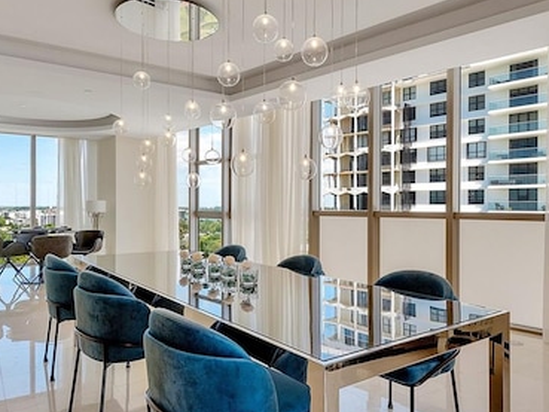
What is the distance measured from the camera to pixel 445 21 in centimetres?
382

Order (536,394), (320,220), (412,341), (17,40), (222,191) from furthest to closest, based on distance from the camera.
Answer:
(222,191)
(320,220)
(17,40)
(536,394)
(412,341)

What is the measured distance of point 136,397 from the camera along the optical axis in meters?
3.05

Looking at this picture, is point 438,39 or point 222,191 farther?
point 222,191

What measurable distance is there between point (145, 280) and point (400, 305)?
1.67m

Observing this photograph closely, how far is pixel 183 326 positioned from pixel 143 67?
4.53m

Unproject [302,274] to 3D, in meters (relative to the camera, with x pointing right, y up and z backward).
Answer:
(0.21, -0.50, -3.27)

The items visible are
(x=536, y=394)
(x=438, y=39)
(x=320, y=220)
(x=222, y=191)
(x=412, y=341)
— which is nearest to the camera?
(x=412, y=341)

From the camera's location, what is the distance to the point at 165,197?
9441 mm

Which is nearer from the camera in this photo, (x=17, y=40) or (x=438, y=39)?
(x=438, y=39)

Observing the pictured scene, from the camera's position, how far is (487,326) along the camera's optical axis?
199 centimetres

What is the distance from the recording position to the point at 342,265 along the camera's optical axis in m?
6.45

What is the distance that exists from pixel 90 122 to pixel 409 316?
869cm

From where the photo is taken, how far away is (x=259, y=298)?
2419mm

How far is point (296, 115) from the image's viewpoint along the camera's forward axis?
692 centimetres

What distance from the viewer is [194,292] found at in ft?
8.49

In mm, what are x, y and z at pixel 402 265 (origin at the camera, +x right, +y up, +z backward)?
(1636, -759, -5672)

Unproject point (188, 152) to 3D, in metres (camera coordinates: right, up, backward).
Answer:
(-0.90, 0.56, -4.65)

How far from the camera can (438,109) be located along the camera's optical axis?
17.4ft

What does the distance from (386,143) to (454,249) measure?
167 centimetres

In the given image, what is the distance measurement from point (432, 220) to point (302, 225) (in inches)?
82.7

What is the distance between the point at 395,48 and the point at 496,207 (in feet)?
6.92

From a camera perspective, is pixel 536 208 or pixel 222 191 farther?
pixel 222 191
